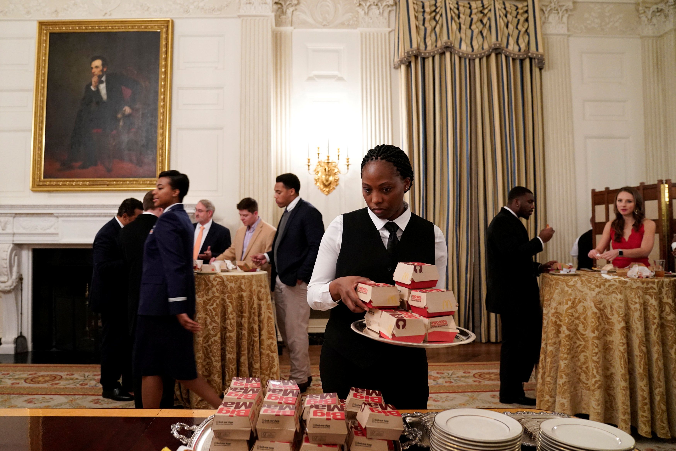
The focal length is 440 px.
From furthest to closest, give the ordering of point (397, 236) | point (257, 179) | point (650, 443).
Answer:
point (257, 179)
point (650, 443)
point (397, 236)

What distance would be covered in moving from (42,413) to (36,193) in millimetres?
5326

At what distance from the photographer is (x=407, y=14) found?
19.1 ft

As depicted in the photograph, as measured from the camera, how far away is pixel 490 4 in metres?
5.87

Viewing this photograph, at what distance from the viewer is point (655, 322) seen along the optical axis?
8.93 ft

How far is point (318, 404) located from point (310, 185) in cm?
501

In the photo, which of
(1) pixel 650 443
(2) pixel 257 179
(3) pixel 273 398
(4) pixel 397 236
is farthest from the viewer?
(2) pixel 257 179

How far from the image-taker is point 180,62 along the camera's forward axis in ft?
18.4

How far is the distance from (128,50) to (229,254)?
3.13 metres

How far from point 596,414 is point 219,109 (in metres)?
5.04

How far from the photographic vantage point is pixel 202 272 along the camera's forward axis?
3.36 metres

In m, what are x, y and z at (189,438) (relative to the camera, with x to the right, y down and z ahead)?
(-0.35, 0.50, 1.04)

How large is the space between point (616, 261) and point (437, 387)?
183 cm

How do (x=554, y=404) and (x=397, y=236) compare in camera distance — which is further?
(x=554, y=404)

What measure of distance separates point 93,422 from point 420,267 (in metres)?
0.95

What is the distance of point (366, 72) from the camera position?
5.92 metres

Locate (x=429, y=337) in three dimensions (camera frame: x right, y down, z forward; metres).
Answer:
(0.22, 0.27, 1.07)

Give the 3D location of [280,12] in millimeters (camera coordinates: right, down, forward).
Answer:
(-777, -2880, 5910)

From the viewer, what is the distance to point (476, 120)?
5.89m

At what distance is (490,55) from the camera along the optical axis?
5.89 m

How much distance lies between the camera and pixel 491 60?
585 centimetres

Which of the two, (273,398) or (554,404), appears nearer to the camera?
(273,398)
